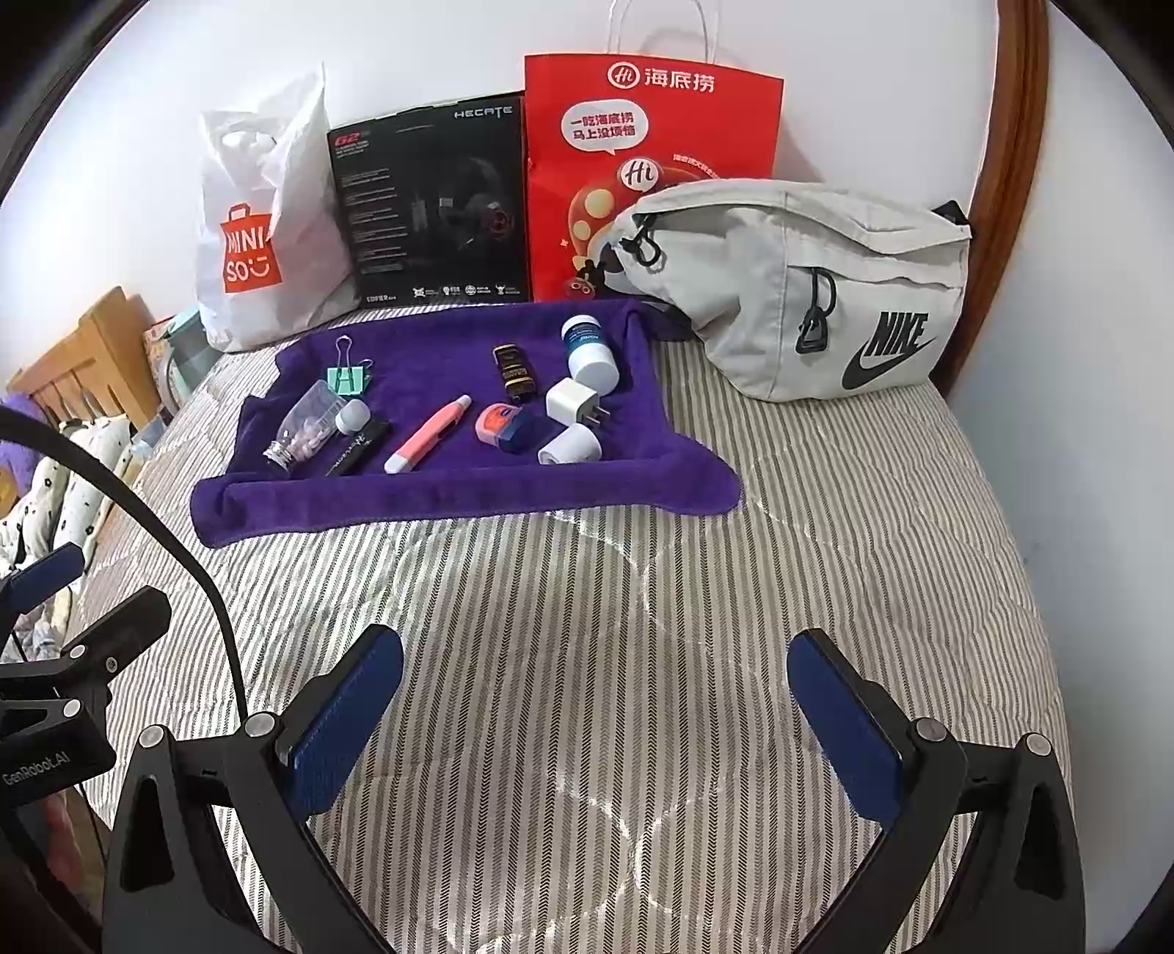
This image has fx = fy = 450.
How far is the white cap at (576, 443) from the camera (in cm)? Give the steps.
Physical span ≈ 3.4 cm
Edge pixels: (544, 446), (598, 441)
Span in pixels = √((598 - 544)² + (446 - 441)²) = 54 px
Depth = focal length × physical span / span in pixels = 450 × 3.4 / 54 = 28.3 cm
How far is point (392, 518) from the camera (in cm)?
27.5
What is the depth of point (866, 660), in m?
0.22
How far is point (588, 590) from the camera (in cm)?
25.4
